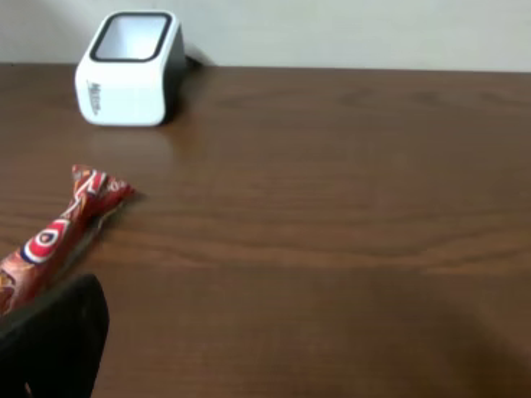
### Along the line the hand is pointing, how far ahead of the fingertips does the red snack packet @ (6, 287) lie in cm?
13 cm

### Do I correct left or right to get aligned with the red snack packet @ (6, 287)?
left

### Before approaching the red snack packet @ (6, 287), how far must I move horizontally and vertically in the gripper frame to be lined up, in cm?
left 18 cm and down 11 cm

